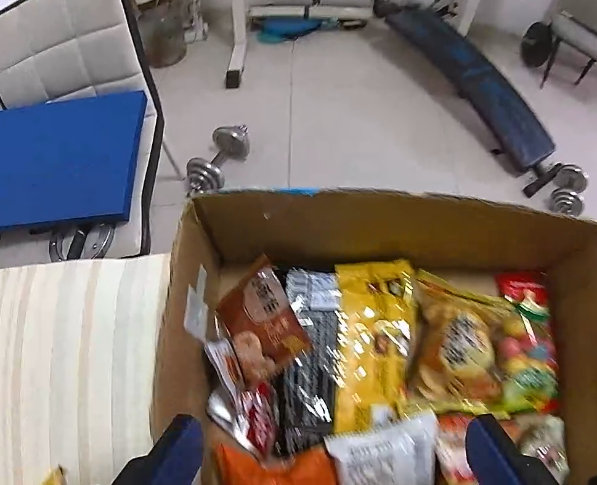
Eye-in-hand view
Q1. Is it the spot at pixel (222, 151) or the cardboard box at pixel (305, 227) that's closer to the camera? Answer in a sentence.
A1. The cardboard box at pixel (305, 227) is nearer.

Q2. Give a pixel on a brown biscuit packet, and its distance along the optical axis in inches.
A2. (265, 322), 10.6 in

